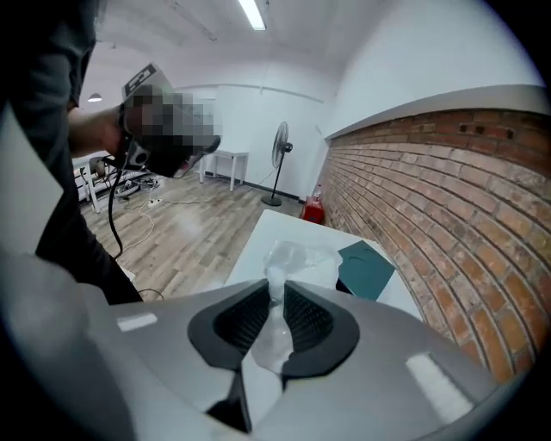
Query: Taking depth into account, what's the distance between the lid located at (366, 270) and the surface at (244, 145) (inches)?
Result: They're about 116.8 in apart.
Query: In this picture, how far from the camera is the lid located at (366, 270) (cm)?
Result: 27.9 cm from the camera.
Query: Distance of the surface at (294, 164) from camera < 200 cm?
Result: no
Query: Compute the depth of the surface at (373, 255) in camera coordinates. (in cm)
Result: It's roughly 34.2 cm from the lens.
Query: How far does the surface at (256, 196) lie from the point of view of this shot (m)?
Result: Roughly 2.530 m from the viewpoint.
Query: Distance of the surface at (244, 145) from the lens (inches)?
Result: I'd say 99.3 in.
